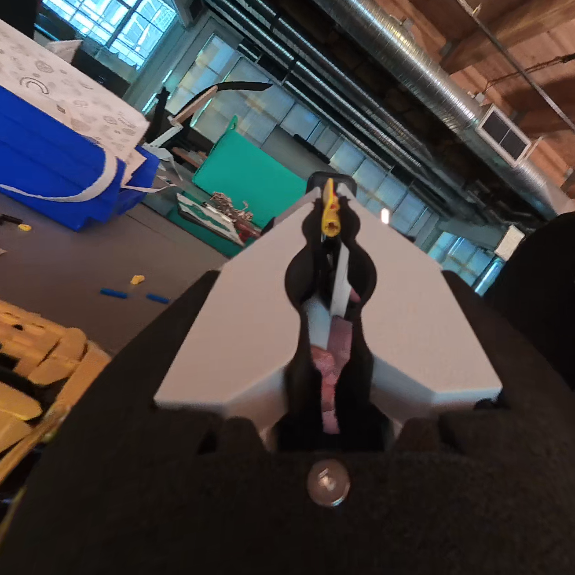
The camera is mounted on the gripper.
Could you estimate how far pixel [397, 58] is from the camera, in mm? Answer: 3157 mm
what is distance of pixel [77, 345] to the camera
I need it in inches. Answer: 9.1 in
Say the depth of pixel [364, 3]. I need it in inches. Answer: 114.0 in
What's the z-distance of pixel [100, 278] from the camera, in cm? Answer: 39.2 cm
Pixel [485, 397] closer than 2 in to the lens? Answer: no
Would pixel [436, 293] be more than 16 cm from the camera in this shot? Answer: no
